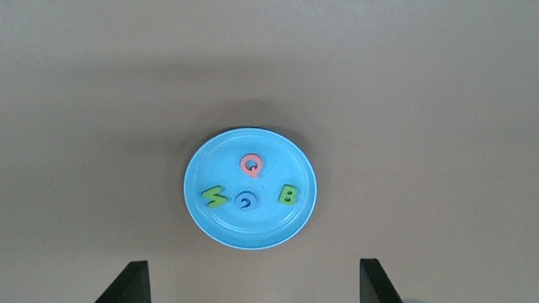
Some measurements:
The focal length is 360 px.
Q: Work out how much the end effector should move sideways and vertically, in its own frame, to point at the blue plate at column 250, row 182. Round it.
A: Left: 3 centimeters, down: 6 centimeters.
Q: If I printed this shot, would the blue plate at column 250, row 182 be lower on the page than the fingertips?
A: No.
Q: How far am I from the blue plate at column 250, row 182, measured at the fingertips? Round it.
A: Approximately 39 centimeters.
